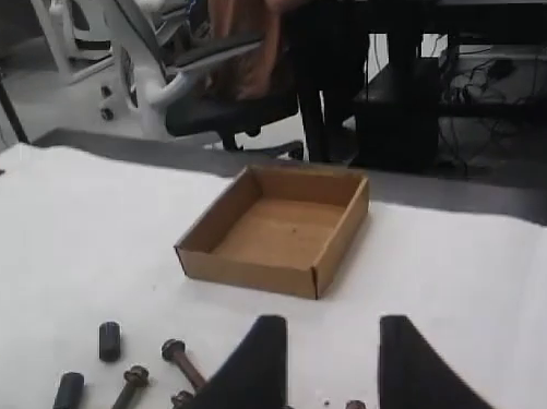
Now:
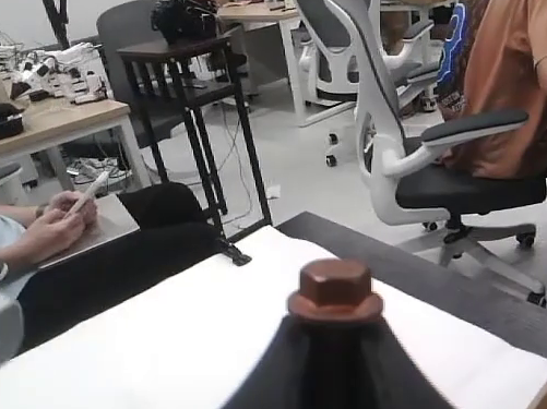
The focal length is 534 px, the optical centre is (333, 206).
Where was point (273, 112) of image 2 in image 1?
[33, 74]
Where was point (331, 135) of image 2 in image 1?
[103, 89]
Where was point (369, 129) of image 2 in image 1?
[129, 65]
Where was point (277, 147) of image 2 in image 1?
[44, 108]
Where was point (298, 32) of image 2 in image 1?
out of view
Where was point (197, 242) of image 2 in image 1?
out of view
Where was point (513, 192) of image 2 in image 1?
[271, 108]
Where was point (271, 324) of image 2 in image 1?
[30, 207]
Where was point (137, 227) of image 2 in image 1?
out of view
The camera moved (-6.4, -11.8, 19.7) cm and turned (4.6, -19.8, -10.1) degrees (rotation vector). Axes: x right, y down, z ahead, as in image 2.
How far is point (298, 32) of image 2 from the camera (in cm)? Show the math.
Same point in image 1: out of view, so can't triangulate
Estimated depth: about 351.6 cm
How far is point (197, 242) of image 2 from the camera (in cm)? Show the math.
Same point in image 1: out of view, so can't triangulate
Estimated depth: about 120.4 cm
